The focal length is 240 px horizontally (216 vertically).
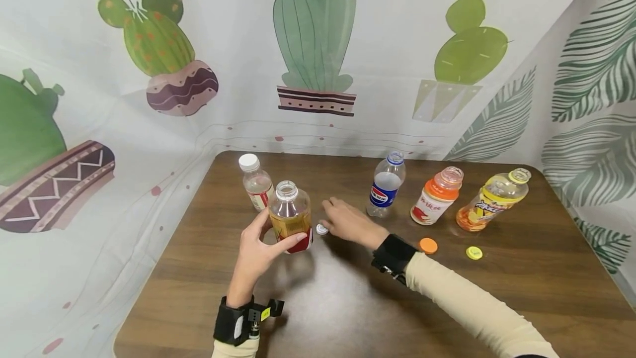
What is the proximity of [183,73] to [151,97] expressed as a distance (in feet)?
0.297

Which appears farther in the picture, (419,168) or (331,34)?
(419,168)

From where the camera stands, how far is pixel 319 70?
507 millimetres

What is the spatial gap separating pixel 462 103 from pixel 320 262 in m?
0.520

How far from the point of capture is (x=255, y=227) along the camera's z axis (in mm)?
385

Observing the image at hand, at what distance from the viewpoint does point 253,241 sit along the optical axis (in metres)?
0.372

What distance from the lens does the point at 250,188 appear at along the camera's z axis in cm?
54.9

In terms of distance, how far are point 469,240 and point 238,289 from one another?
1.731 ft

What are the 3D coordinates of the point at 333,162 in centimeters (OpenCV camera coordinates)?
(3.2, -5.9, 74.7)

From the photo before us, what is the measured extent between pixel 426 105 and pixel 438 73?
87mm

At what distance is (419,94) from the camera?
0.539 meters

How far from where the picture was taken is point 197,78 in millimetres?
541

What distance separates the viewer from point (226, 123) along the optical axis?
66.1 centimetres

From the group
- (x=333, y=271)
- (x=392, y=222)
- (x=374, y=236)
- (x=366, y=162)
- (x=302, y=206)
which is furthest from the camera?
(x=366, y=162)

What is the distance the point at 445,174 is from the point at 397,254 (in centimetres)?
20.9

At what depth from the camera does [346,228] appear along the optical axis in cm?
44.1

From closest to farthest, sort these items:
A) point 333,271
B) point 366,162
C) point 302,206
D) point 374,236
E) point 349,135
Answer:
point 302,206, point 374,236, point 333,271, point 349,135, point 366,162

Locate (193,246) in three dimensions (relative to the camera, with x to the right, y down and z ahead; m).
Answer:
(-0.307, 0.176, 0.565)

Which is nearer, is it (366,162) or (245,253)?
(245,253)

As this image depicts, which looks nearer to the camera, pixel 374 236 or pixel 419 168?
pixel 374 236

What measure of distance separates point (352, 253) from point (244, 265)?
28.0cm

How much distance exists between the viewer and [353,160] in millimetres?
745

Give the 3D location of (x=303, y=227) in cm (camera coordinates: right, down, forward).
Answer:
(-3.1, 8.5, 37.9)
